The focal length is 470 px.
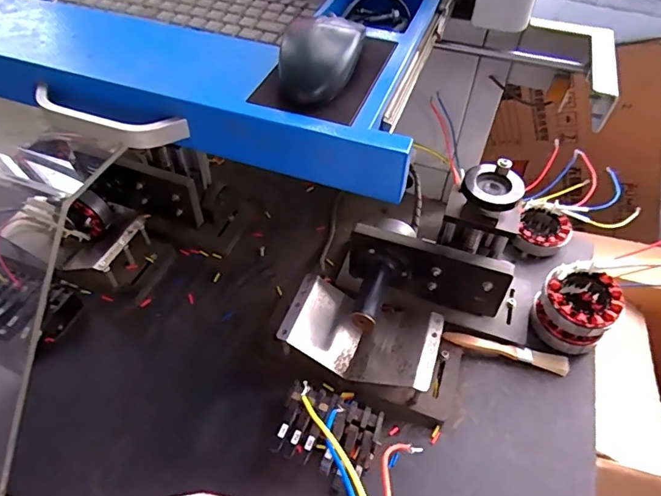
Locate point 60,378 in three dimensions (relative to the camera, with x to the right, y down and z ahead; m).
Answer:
(-0.351, 0.169, 0.616)

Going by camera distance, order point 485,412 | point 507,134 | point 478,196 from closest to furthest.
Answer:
point 478,196 < point 485,412 < point 507,134

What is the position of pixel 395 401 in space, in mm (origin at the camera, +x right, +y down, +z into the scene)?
(76, 178, 561)

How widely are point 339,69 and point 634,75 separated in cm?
109.4

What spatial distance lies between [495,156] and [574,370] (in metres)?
0.956

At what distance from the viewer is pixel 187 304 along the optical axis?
2.133 ft

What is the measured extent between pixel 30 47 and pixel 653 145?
1365mm

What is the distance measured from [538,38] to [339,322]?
41.9cm

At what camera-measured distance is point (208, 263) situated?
0.703 meters

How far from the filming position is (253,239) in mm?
723

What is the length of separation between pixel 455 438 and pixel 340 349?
0.161 metres

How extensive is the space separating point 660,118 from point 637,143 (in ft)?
0.255

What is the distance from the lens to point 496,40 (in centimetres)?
56.7

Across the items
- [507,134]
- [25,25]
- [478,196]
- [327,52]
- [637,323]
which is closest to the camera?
[327,52]

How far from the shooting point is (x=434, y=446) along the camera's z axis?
0.540 metres

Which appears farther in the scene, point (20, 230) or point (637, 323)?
point (637, 323)

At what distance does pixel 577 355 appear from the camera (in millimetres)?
613

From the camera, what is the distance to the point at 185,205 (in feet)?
2.172

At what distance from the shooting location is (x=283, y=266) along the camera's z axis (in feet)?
2.265

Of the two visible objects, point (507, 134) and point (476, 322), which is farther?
point (507, 134)

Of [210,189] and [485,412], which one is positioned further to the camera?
[210,189]

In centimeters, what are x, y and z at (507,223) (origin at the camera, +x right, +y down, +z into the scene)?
(19.4, -2.8, 51.7)

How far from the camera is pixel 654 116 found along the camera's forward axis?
3.805 feet
